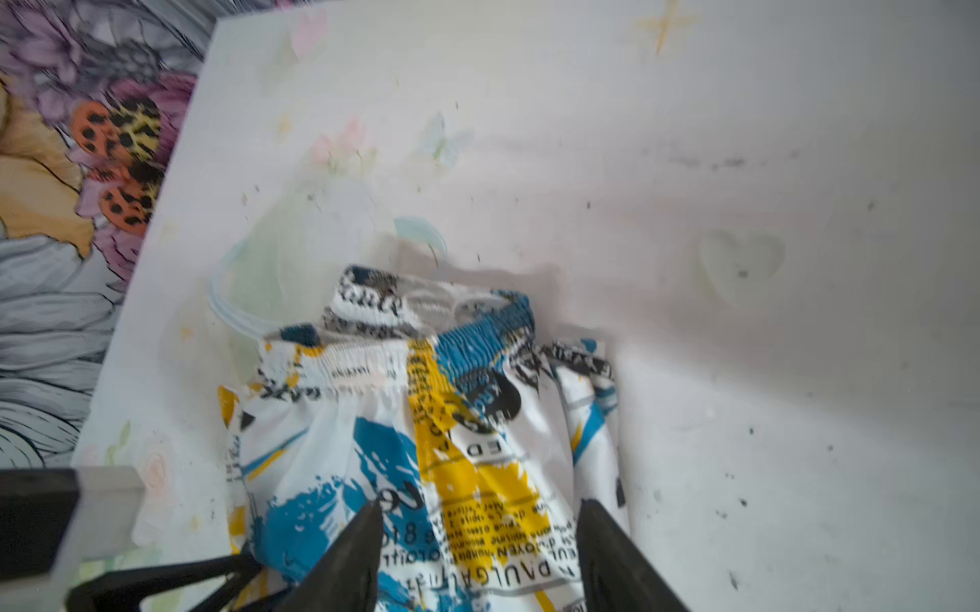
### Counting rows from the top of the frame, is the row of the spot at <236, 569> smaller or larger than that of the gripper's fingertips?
The row number is larger for the spot at <236, 569>.

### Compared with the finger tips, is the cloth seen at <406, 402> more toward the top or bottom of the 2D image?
The cloth seen at <406, 402> is closer to the top edge than the finger tips.

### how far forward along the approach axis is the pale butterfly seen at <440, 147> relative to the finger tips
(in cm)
21.3 centimetres ahead.

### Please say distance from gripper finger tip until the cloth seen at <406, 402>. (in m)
The cloth seen at <406, 402> is 0.083 metres away.

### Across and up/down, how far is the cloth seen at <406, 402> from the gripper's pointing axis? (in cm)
You'd move 3.4 centimetres to the left and 2.0 centimetres down.

